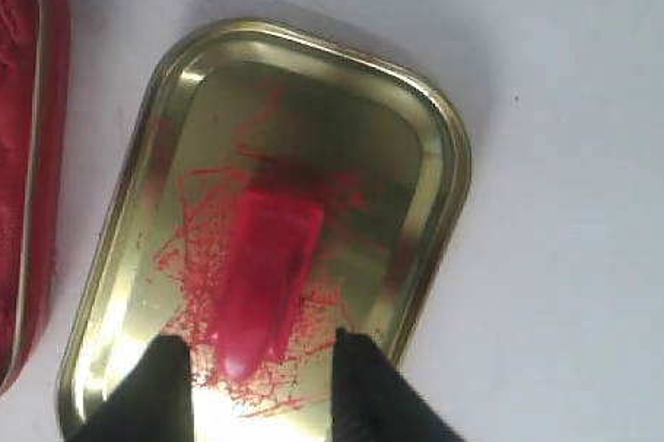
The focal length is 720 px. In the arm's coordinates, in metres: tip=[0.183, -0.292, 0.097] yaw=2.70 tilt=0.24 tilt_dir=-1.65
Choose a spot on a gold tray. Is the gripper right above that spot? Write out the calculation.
Gold tray: at (248, 99)
Spot straight below the gripper: (275, 315)
Gap right in the image: about -0.010 m
Gap up in the image: about 0.047 m
Image right, in the arm's axes = (cos(yaw), sin(yaw)) = (cos(2.70), sin(2.70)) = (-0.904, 0.427)
Image up, in the arm's axes = (-sin(yaw), cos(yaw)) = (-0.427, -0.904)
Move = gap right * image right + gap up * image up = -0.010 * (-0.904, 0.427) + 0.047 * (-0.427, -0.904) = (-0.011, -0.047) m
Goal = tip + move = (0.183, -0.292) + (-0.011, -0.047) = (0.172, -0.339) m
Length of the move = sqrt((-0.011)^2 + (-0.047)^2) = 0.048 m
Lined up (within 0.02 m)? 0.048 >= 0.02, so no
